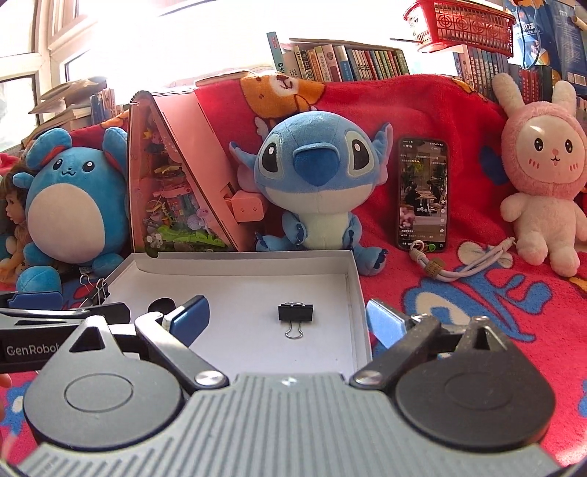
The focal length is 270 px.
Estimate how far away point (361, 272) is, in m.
0.317
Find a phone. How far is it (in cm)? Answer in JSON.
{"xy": [422, 211], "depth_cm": 35.9}
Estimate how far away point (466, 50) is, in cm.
30.7
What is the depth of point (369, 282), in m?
0.306
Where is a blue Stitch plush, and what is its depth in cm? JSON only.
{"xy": [316, 166], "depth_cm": 27.4}
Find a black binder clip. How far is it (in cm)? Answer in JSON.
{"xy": [300, 313], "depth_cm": 25.8}
